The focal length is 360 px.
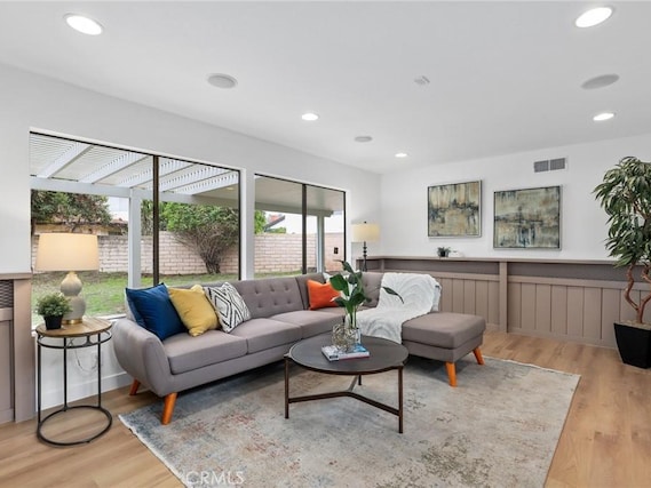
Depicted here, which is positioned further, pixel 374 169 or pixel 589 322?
pixel 374 169

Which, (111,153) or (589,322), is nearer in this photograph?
(111,153)

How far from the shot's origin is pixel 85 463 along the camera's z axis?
6.66ft

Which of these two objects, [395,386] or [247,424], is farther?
[395,386]

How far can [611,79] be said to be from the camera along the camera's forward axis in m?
2.63

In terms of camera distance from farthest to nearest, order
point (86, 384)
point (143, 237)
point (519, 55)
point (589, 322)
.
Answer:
point (589, 322) → point (143, 237) → point (86, 384) → point (519, 55)

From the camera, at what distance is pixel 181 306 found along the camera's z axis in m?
2.95

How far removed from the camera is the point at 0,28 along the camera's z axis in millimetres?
2159

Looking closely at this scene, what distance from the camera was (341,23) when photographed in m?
2.03

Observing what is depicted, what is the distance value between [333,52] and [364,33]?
27cm

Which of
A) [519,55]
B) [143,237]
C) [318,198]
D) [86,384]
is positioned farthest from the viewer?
[318,198]

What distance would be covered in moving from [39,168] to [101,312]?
1266 millimetres

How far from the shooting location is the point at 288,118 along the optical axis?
3569 millimetres

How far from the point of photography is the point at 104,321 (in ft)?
8.69

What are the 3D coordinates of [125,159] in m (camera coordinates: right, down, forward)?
(-1.83, -0.78, 3.39)

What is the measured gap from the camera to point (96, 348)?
119 inches

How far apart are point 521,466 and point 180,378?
2.14m

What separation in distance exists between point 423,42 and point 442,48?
0.47ft

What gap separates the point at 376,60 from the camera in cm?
242

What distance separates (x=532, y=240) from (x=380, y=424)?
11.2ft

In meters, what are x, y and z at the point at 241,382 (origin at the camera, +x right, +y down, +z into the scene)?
(-0.71, 1.19, 3.13)

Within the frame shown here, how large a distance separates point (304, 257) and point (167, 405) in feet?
9.34

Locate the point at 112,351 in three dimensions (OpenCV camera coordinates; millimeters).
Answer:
(-1763, 893, 3074)
